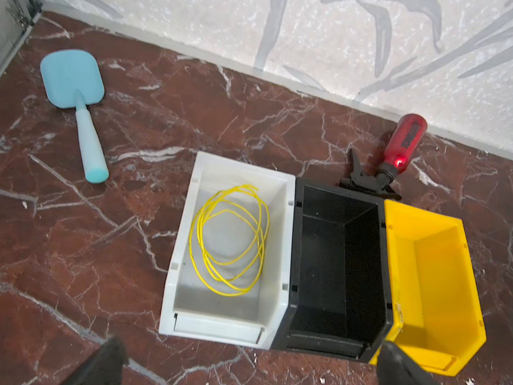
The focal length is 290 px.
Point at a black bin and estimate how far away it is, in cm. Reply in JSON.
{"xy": [336, 321], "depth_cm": 37.3}
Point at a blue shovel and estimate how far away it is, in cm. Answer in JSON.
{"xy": [70, 72], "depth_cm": 39.7}
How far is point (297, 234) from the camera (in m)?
0.320
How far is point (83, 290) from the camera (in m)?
0.318
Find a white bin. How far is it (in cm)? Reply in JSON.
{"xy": [200, 314], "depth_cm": 29.9}
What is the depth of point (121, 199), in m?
0.365
